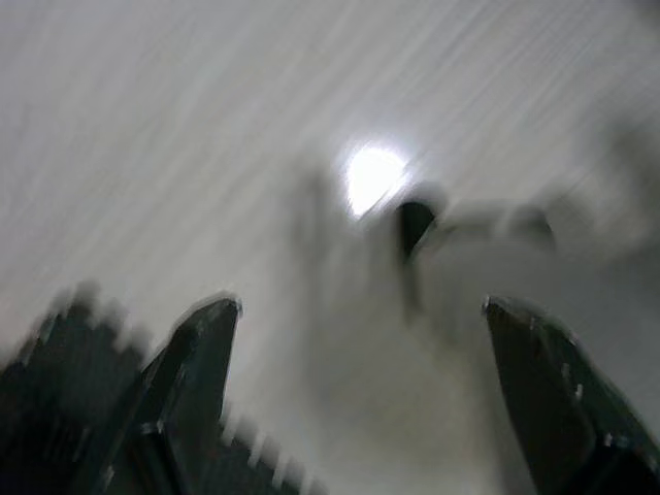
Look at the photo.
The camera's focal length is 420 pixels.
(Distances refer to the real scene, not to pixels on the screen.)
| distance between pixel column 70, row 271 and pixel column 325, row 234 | 367 mm |
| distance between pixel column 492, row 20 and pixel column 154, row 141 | 492 mm |
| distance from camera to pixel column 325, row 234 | 592 mm |
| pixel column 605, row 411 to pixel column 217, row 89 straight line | 599 mm |
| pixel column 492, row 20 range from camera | 565 mm |
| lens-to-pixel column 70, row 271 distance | 594 mm |
